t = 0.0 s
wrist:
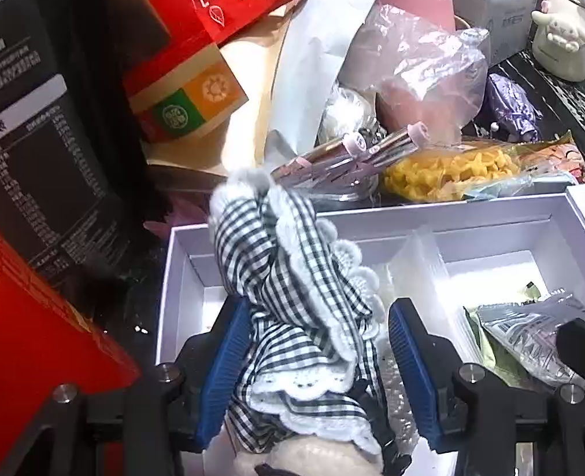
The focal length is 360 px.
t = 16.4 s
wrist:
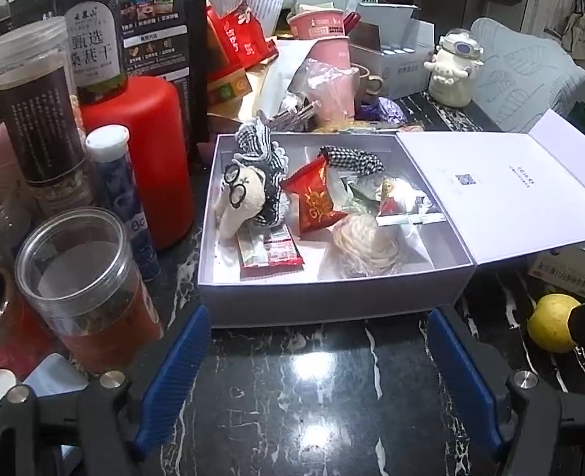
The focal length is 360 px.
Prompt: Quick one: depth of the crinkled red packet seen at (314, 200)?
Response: 33.8 cm

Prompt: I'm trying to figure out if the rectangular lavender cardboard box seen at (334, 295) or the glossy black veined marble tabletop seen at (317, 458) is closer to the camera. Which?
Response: The glossy black veined marble tabletop

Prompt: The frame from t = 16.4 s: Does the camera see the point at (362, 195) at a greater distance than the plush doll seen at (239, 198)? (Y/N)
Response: Y

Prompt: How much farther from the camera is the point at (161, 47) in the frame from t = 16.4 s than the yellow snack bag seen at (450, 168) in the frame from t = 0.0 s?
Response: 13.4 cm

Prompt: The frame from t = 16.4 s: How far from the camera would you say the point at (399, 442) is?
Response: 22.0 cm

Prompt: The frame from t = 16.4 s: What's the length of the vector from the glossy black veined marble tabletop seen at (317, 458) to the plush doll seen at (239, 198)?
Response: 22.5 cm

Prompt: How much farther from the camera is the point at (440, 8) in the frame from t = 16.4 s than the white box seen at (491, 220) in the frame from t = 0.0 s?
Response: 252.1 cm

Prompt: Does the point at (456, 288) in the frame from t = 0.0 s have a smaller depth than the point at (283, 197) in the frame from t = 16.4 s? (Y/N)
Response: Y

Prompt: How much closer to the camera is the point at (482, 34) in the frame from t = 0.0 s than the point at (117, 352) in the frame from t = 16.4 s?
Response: 4.9 cm

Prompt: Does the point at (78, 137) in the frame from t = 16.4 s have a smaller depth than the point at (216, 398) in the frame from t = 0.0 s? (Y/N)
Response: N

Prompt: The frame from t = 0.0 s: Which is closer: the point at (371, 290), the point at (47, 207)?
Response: The point at (371, 290)

